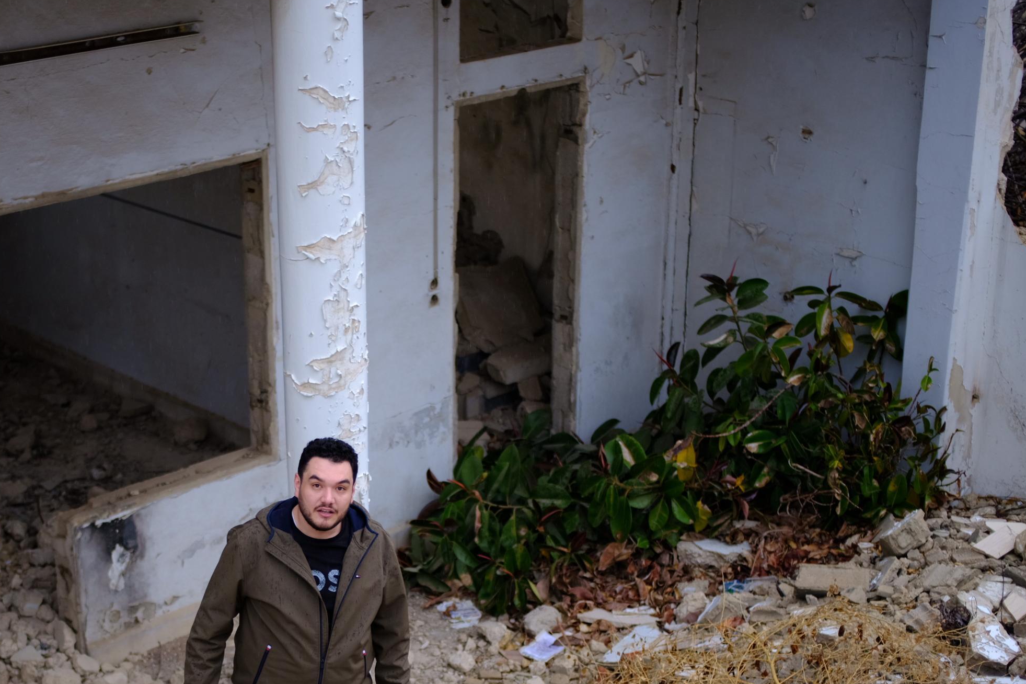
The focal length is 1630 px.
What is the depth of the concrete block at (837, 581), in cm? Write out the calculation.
Opposite edges: (794, 579), (871, 578)
Physical size ≈ 35.0 cm
Size in the image = sqrt((871 - 794)^2 + (579 - 578)^2) = 77 px
Distance = focal length * physical size / size in the image = 1630 * 35.0 / 77 = 740.9 cm
